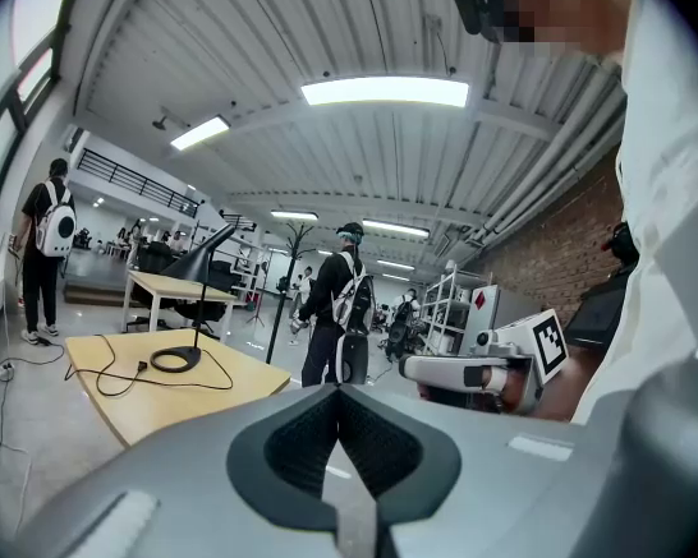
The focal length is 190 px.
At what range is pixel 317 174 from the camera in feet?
9.504

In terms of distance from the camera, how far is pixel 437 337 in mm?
2975

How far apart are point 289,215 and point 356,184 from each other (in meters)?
1.652

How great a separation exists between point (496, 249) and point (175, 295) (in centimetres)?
429.2

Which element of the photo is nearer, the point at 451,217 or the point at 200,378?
the point at 200,378

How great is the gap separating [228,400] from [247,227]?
5336mm

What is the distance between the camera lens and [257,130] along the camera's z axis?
6.549ft

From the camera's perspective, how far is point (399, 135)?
1799 millimetres

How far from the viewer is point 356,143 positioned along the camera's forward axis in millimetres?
2066

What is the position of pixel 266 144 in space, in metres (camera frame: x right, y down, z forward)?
(-1.127, -1.930, 2.287)

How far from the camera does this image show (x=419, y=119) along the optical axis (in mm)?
1509

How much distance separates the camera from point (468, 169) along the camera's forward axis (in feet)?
6.358

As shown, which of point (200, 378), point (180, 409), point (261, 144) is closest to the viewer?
point (180, 409)

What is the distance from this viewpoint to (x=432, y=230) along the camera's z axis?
140.66 inches

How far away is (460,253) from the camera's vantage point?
3.810m

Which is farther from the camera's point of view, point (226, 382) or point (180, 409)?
point (226, 382)

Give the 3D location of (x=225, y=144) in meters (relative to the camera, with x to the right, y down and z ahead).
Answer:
(-1.838, -2.106, 2.285)

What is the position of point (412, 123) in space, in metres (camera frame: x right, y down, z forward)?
(0.643, -1.534, 1.584)

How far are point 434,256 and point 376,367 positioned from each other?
10.475ft

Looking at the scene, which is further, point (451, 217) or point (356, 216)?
point (356, 216)

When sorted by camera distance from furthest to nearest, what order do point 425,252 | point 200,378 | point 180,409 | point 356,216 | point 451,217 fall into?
1. point 425,252
2. point 356,216
3. point 451,217
4. point 200,378
5. point 180,409

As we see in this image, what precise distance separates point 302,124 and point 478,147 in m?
1.917

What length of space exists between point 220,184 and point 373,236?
396.6cm
